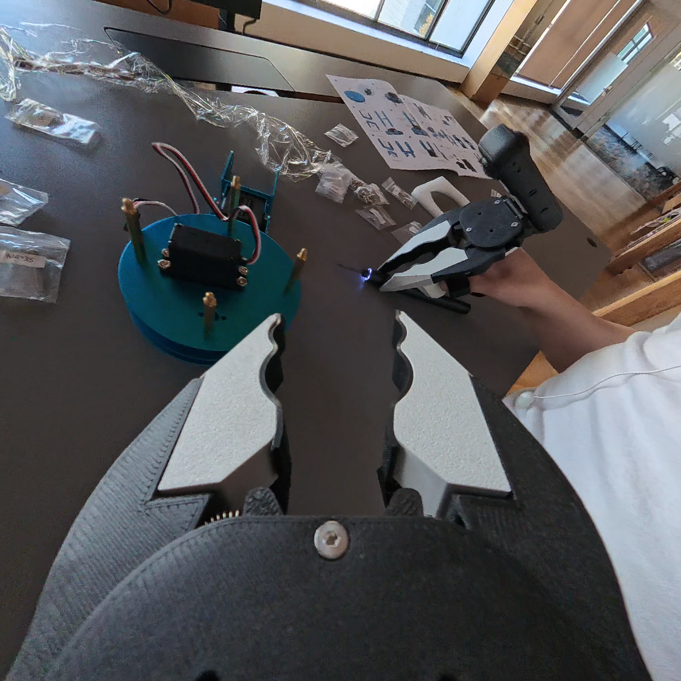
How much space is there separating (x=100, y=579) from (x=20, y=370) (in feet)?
0.704

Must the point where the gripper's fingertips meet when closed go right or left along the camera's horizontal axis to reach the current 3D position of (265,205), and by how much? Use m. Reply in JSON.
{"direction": "left", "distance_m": 0.081}

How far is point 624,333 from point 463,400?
1.331ft

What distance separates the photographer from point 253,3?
105.3 centimetres

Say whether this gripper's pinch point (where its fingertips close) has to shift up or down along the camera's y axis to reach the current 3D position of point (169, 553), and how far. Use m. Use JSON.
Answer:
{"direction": "down", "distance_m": 0.051}

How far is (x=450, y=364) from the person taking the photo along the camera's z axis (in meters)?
0.097

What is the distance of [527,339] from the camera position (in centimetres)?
43.4

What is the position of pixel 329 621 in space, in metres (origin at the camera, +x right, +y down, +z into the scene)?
(-0.002, 0.041, 0.041)

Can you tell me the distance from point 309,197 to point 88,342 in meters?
0.298

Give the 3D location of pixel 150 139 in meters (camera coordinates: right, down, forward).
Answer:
(-0.212, -0.224, 0.319)

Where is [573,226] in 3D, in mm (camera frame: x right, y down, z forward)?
(622, -304, 763)

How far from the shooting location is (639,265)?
4014 mm

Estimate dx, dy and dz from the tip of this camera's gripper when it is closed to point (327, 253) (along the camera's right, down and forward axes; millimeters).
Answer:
(-16, -92, 195)

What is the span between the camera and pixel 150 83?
346 mm

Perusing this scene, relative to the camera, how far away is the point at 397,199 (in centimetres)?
47.5

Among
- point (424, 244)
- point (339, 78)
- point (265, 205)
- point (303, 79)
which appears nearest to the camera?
point (265, 205)

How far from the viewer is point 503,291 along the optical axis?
326 mm

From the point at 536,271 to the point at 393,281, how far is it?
6.42 inches

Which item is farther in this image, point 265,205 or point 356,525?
point 265,205

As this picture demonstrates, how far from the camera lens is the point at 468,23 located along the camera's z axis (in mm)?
4413

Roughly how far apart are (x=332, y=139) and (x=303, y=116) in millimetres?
62

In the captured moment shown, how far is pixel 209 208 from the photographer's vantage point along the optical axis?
308 mm

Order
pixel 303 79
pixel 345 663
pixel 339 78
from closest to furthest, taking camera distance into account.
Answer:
1. pixel 345 663
2. pixel 303 79
3. pixel 339 78

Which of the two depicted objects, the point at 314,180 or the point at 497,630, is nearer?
the point at 497,630

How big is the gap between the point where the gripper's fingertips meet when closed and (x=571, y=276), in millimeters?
681

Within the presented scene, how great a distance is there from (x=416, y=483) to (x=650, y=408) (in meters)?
0.282
